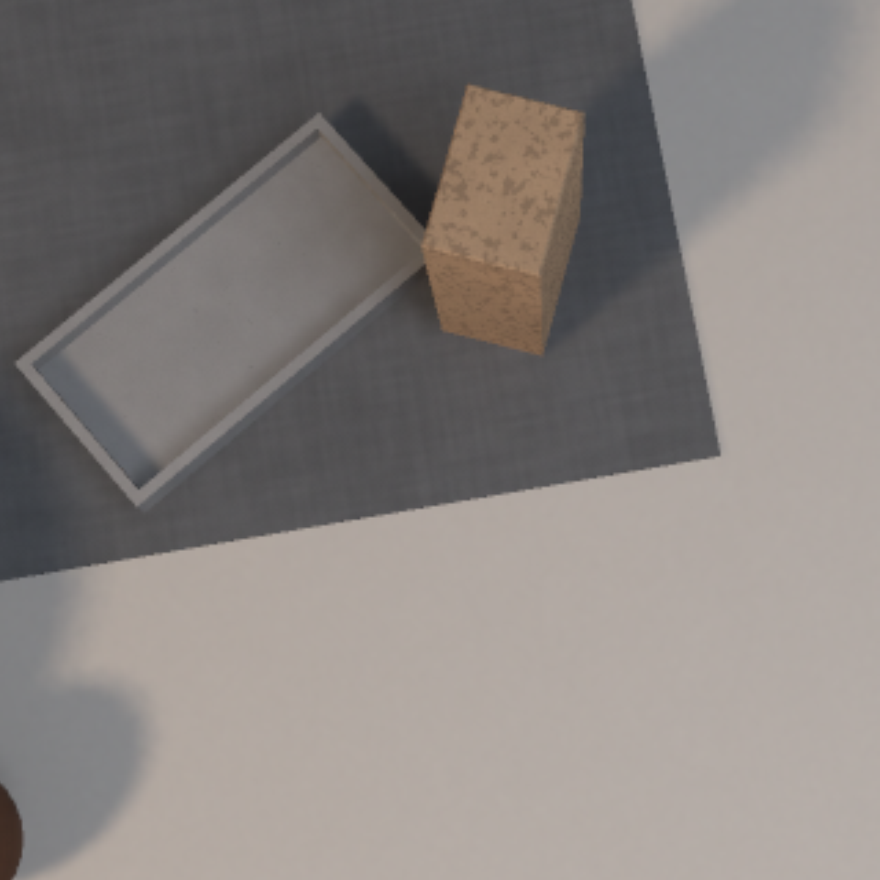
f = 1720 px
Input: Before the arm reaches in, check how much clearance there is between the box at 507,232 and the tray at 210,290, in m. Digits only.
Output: 0.006
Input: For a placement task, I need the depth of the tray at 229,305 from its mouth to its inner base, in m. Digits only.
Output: 0.009
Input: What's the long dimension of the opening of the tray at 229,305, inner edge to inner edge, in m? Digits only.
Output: 0.133
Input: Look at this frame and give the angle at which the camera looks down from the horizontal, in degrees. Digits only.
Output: 78
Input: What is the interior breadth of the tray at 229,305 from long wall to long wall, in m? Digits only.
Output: 0.060
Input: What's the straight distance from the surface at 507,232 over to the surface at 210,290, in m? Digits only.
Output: 0.147
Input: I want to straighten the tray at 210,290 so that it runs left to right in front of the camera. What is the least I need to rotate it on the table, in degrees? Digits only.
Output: 41
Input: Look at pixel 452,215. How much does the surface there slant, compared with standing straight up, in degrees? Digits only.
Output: 90
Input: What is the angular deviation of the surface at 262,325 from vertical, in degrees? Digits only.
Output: 90
